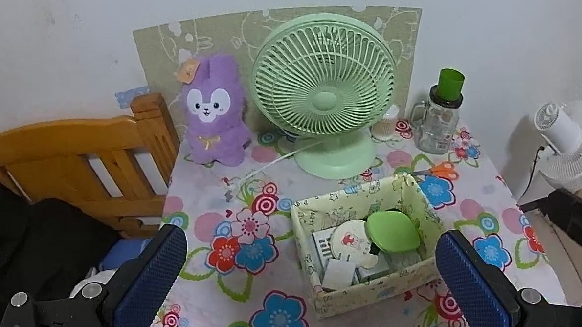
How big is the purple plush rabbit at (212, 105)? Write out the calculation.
True size ≈ 22.6 cm
Opposite edges: (203, 57), (224, 165)
Size in the image = √((224 - 203)² + (165 - 57)²) = 110 px
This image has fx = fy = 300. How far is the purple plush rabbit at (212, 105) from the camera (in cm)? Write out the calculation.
Depth = focal length × true size / size in the image = 300 × 22.6 / 110 = 61.6 cm
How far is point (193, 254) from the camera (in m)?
0.463
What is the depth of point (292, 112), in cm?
44.4
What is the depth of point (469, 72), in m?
0.677
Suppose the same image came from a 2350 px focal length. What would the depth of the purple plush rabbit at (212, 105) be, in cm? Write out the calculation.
Depth = focal length × true size / size in the image = 2350 × 22.6 / 110 = 482.8 cm
